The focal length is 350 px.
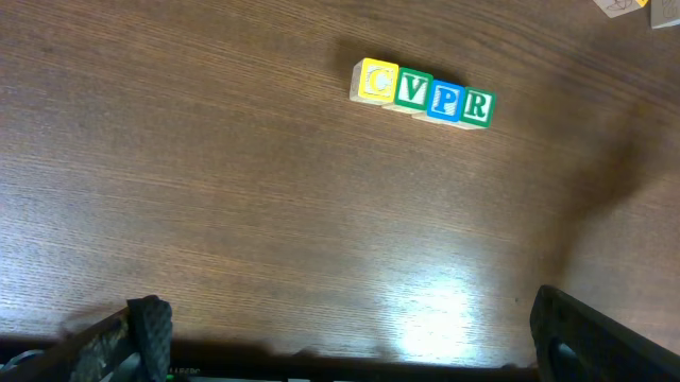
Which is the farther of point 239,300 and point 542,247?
point 542,247

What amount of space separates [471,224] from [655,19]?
28.2 cm

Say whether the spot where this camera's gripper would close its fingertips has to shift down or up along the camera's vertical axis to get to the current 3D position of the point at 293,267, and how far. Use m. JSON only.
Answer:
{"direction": "down", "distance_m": 0.035}

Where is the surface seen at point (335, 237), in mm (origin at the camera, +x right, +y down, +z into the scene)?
(-5, 41, 314)

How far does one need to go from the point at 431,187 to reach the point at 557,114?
153mm

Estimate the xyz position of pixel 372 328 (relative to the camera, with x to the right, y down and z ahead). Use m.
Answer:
(0.031, 0.134, 0.337)

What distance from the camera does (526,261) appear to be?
1.201ft

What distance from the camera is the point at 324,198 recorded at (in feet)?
1.006

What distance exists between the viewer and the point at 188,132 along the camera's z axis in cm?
27.4

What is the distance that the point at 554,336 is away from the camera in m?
0.082

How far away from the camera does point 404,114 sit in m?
0.311

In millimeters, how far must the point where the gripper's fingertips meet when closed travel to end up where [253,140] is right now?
217

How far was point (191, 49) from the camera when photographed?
0.265 meters

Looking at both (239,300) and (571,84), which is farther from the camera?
(571,84)

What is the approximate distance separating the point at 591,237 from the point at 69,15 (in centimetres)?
52.3

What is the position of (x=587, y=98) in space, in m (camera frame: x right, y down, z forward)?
(0.254, -0.096, 0.352)

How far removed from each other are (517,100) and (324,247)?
9.24 inches

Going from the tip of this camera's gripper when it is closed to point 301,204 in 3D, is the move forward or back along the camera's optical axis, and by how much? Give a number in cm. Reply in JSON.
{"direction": "forward", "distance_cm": 20.8}

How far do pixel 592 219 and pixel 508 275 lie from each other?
11.7cm

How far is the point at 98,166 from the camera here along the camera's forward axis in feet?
0.862

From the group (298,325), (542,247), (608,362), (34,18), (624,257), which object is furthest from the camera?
(624,257)

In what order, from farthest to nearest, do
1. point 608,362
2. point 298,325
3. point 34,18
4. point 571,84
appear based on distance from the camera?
point 571,84 → point 298,325 → point 34,18 → point 608,362

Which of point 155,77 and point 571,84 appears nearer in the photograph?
point 155,77

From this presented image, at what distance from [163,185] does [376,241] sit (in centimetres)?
19.0

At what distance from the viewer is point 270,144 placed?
28.9 centimetres

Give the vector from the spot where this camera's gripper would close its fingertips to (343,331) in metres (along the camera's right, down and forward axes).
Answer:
(0.004, 0.101, 0.236)

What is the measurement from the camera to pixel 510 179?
34.6 cm
